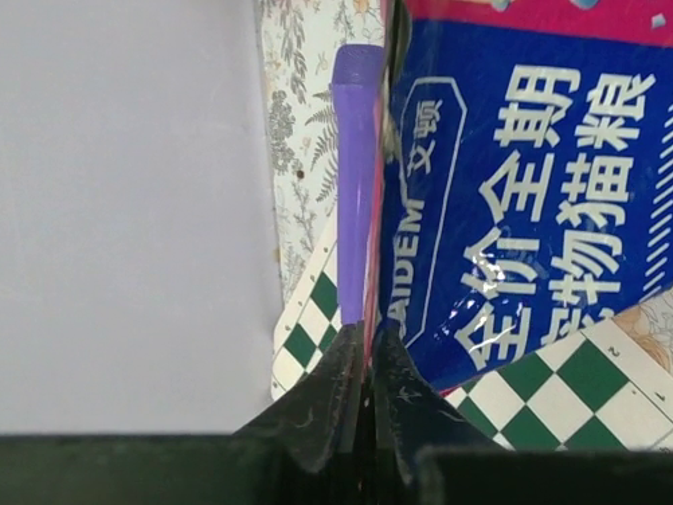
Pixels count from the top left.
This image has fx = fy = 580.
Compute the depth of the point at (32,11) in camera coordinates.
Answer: ~47.3 centimeters
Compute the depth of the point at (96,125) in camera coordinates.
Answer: ~50.7 centimeters
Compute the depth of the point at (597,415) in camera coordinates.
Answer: ~37.1 centimeters
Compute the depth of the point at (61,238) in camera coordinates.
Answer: ~49.3 centimeters
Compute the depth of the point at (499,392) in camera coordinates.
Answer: ~42.8 centimeters
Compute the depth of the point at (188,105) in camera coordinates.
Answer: ~56.4 centimeters
